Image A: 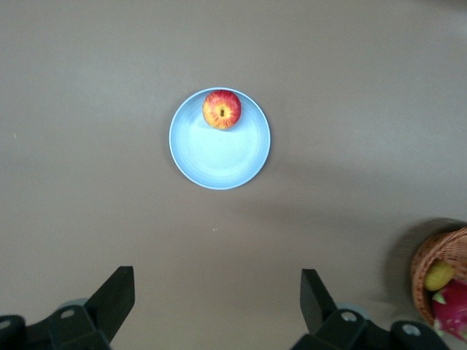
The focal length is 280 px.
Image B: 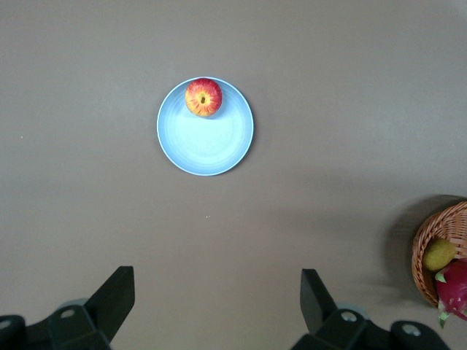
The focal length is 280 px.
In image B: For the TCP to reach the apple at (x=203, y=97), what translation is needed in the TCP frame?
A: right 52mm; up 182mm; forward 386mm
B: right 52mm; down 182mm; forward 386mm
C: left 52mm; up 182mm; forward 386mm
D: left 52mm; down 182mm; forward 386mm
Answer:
C
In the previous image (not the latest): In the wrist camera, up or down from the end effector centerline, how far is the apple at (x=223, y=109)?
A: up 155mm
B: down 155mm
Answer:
A
